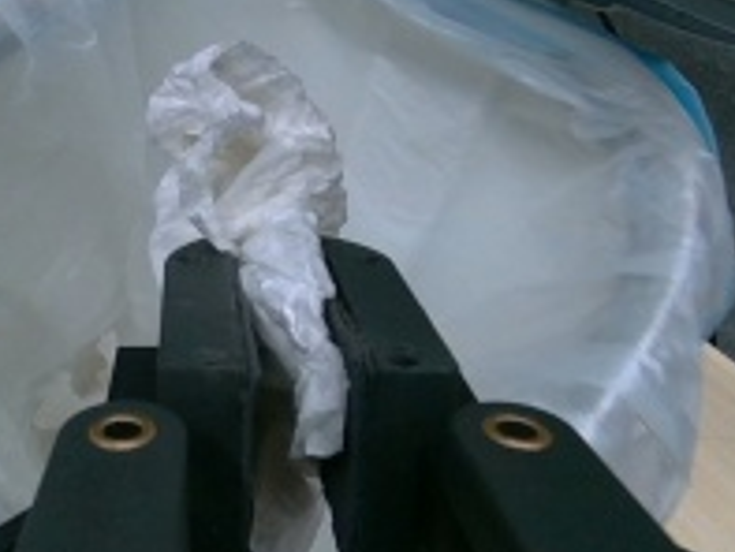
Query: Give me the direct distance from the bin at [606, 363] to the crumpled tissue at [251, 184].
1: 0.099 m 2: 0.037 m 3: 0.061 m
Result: 1
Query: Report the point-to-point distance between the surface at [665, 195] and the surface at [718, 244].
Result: 0.016 m
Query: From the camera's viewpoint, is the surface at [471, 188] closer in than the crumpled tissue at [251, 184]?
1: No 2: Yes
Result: 1
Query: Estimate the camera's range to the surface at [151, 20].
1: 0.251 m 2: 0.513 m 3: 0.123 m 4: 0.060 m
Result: 1
